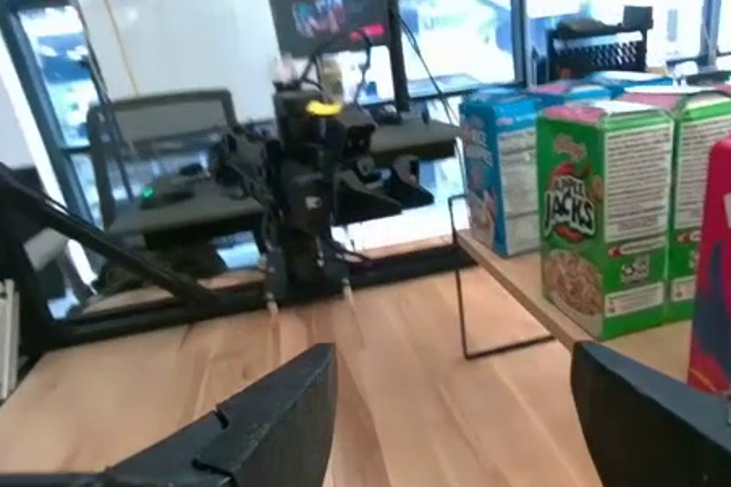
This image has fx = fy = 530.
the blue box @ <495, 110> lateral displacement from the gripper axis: 5.1 centimetres to the right
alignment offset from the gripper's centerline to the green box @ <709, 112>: 13.9 centimetres to the right / 3.9 centimetres up
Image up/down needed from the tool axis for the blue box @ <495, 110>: up
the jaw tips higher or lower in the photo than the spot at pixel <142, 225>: lower
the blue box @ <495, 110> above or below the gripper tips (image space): above
